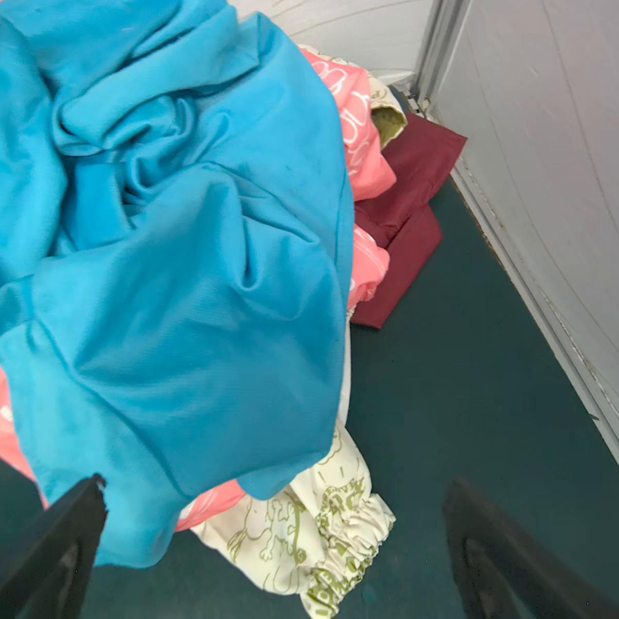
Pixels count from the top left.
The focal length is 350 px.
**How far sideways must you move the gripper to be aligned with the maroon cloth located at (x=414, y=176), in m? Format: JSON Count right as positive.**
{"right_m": 0.166}

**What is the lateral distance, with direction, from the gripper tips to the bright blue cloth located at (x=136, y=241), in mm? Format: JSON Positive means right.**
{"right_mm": -58}

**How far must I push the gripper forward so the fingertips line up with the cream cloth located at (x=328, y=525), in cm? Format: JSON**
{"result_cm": 8.8}

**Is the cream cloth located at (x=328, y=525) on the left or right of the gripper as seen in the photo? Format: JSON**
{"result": "right"}

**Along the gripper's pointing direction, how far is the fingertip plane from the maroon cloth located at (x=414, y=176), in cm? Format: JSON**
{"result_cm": 32.6}

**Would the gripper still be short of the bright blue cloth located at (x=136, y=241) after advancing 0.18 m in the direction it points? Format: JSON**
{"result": false}

